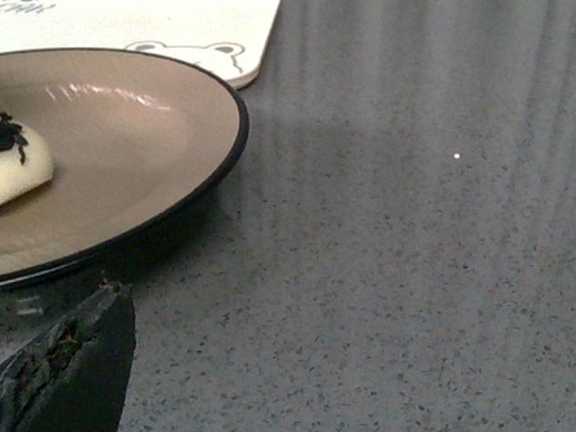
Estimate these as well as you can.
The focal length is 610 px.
Query: How far does the spot at (189, 244) lie from the point of view of this shot? Answer in inches. Roughly is fine. Just the number.
Result: 12
Query: How far does the spot at (365, 388) lie from the point of view of this shot? Answer in inches. Roughly is fine. Just the number.
Result: 9
Query: How far does the spot at (51, 385) lie from the point of view of this shot? Answer in inches. Roughly is fine. Just the number.
Result: 3
Query: How far does the spot at (313, 13) lie from the point of view of this shot? Answer in inches. Roughly is fine. Just the number.
Result: 24
